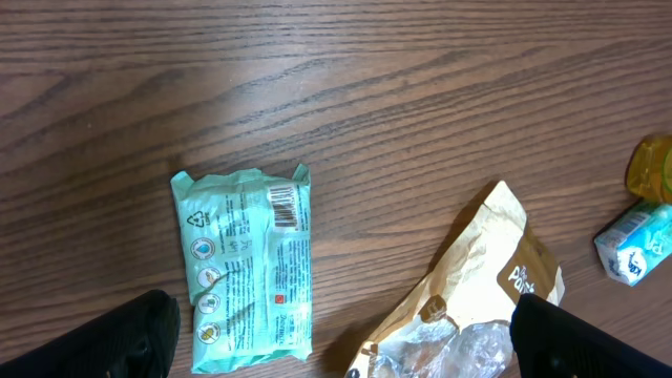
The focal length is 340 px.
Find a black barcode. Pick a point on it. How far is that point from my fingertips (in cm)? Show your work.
Where the fingertips would meet: pixel (333, 310), depth ≈ 9.5 cm
Black barcode: pixel (284, 203), depth ≈ 20.1 cm
Ahead = object depth - fingertip depth = 20.1 - 9.5 = 10.6 cm
Right of the fingertips ≈ -3.0 cm
Down from the fingertips ≈ -2.6 cm
Distance = √(ahead² + right² + down²) = √(10.6² + (-3.0)² + (-2.6)²) = 11.3 cm
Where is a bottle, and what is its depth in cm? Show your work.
Location: (649, 169)
Opposite edges: (648, 137), (648, 200)
Apparent span = 200 - 137 = 63 px
Actual span ≈ 5.8 cm
Distance = focal length × actual span / apparent span = 340 × 5.8 / 63 = 31.3 cm
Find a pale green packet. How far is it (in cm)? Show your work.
Location: (244, 209)
Opposite edges: (187, 273), (310, 265)
Apparent span = √((310 - 187)² + (273 - 265)²) = 123 px
Actual span ≈ 7.1 cm
Distance = focal length × actual span / apparent span = 340 × 7.1 / 123 = 19.6 cm
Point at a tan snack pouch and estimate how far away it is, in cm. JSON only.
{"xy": [496, 266], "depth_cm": 25.5}
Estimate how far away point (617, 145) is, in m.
0.308
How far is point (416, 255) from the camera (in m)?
0.267
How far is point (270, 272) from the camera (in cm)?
20.6
